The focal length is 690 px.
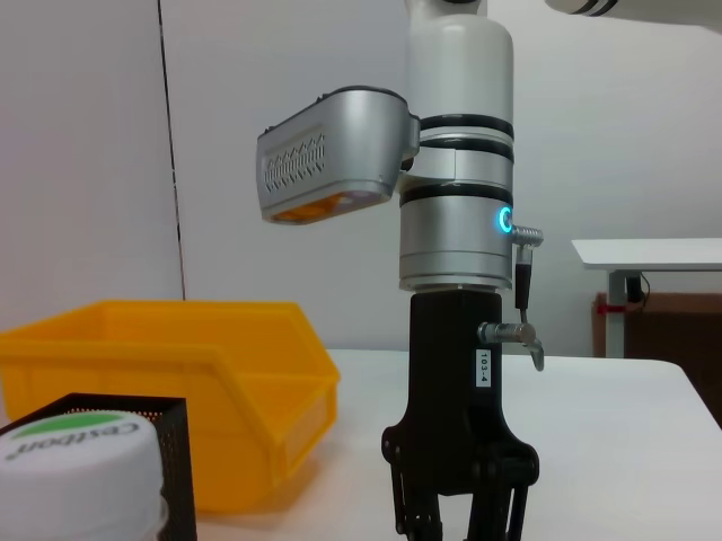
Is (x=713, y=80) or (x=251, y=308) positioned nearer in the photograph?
(x=251, y=308)

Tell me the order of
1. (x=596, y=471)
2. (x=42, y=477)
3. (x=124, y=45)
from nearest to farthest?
(x=42, y=477) → (x=596, y=471) → (x=124, y=45)

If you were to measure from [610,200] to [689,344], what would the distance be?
2.142ft

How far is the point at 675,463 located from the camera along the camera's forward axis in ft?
1.685

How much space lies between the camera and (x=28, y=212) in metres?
0.651

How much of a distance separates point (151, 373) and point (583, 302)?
2.278m

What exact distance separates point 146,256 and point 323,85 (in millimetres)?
301

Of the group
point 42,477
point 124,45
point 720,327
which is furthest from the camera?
point 720,327

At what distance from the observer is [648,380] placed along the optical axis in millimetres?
701

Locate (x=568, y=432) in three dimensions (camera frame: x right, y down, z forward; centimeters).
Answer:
(18.0, 13.3, 58.0)

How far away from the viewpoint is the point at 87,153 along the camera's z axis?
735 mm

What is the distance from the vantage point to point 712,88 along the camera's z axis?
7.572ft

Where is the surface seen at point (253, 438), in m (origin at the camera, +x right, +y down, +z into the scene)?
(-0.062, 0.104, 0.431)

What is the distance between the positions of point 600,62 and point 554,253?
26.37 inches

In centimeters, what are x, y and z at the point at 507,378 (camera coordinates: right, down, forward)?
(16.2, 11.0, 72.5)

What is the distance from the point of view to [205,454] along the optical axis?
447 mm

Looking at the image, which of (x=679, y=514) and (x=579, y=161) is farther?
(x=579, y=161)

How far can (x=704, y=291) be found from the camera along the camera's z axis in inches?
93.39

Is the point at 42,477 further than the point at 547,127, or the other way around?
the point at 547,127

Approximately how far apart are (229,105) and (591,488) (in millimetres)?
623

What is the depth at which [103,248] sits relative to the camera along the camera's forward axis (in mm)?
758

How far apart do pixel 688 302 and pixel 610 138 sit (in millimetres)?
661

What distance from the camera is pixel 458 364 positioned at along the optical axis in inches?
12.62
